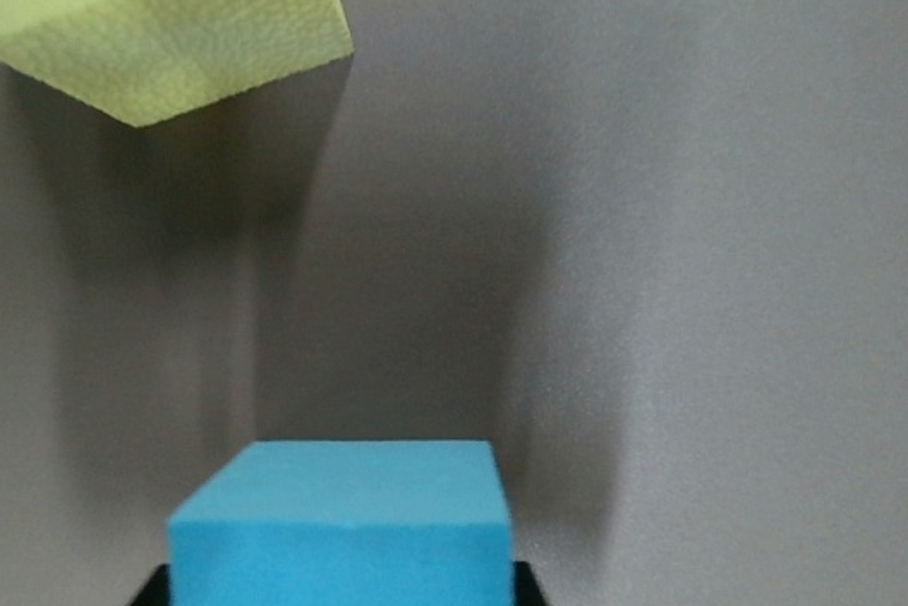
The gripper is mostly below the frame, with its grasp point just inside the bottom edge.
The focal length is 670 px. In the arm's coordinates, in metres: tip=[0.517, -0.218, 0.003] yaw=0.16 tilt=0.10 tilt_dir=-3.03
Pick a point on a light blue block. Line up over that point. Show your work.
Light blue block: pixel (344, 599)
Where the gripper would land: (349, 571)
Error right in the image ≈ 0.010 m
Error up in the image ≈ 0.027 m, ignoring height (the point only appears below the landing spot because of the viewpoint)
Image right, in the arm's axes = (cos(yaw), sin(yaw)) = (cos(0.16), sin(0.16)) = (0.987, 0.159)
Image up, in the arm's axes = (-sin(yaw), cos(yaw)) = (-0.159, 0.987)
Move = error right × image right + error up × image up = 0.010 × (0.987, 0.159) + 0.027 × (-0.159, 0.987) = (0.006, 0.028) m
New position = tip + move = (0.517, -0.218) + (0.006, 0.028) = (0.523, -0.190) m
Distance to move = √(0.006² + 0.028²) = 0.029 m
Lined up already (within 0.02 m)? 0.029 ≥ 0.02, so no
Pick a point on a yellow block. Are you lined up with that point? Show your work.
Yellow block: pixel (153, 24)
Where the gripper would land: (349, 571)
Error right in the image ≈ -0.026 m
Error up in the image ≈ 0.122 m
Image right, in the arm's axes = (cos(yaw), sin(yaw)) = (cos(0.16), sin(0.16)) = (0.987, 0.159)
Image up, in the arm's axes = (-sin(yaw), cos(yaw)) = (-0.159, 0.987)
Move = error right × image right + error up × image up = -0.026 × (0.987, 0.159) + 0.122 × (-0.159, 0.987) = (-0.045, 0.116) m
New position = tip + move = (0.517, -0.218) + (-0.045, 0.116) = (0.472, -0.102) m
Distance to move = √((-0.045)² + 0.116²) = 0.124 m
Lined up (within 0.02 m)? 0.124 ≥ 0.02, so no
